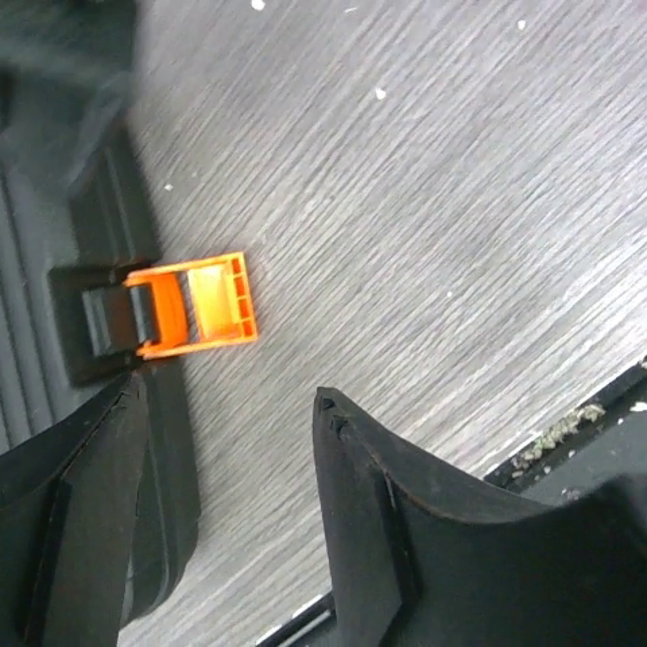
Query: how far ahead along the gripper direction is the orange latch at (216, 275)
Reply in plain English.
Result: 3.6 inches or so.
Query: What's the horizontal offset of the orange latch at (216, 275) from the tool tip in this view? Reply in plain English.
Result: About 0.2 inches left.
